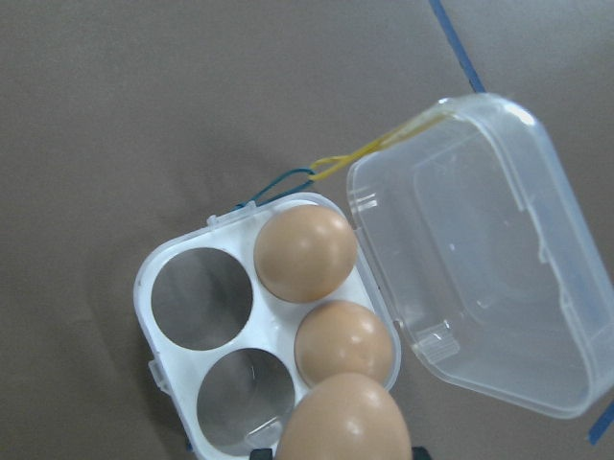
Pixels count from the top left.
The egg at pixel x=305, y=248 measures 4.7 cm across.
